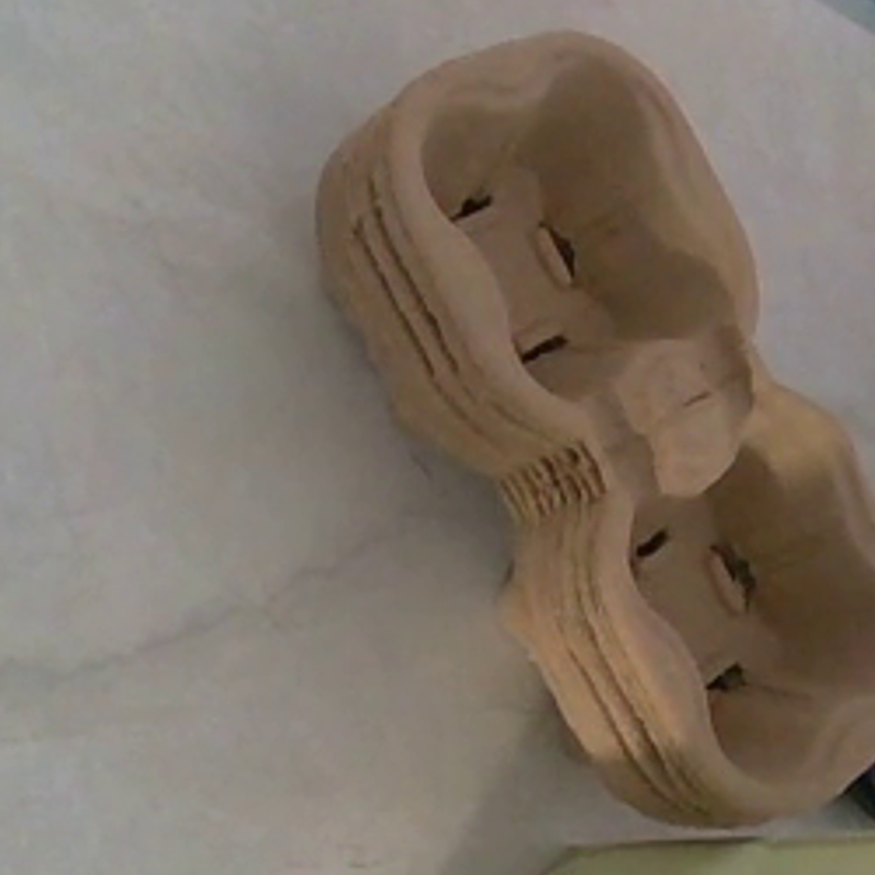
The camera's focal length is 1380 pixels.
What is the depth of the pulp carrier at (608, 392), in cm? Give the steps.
Actual size ≈ 21.1 cm
Endpoints: (434, 71), (830, 800)
Size in the image = √((830 - 434)² + (800 - 71)²) = 830 px
Depth = focal length × actual size / size in the image = 1380 × 21.1 / 830 = 35.1 cm
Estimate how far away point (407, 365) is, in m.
0.349
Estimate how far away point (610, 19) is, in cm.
49.9
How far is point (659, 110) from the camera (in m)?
0.379
